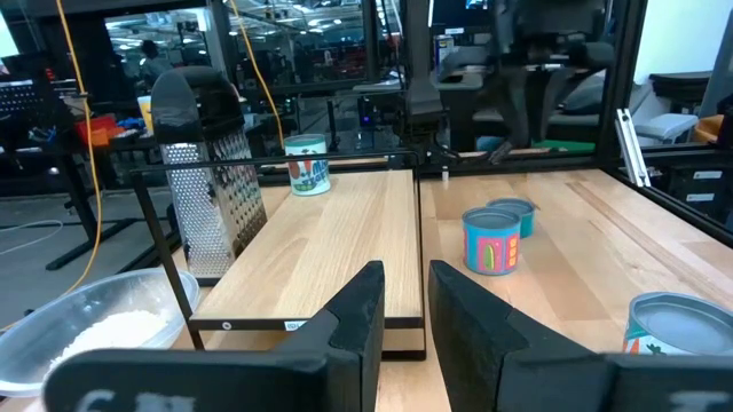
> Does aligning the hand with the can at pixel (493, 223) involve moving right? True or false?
True.
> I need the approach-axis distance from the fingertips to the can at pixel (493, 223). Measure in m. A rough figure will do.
0.31
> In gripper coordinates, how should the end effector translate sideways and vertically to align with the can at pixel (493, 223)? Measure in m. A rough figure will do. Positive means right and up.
0.13, -0.11
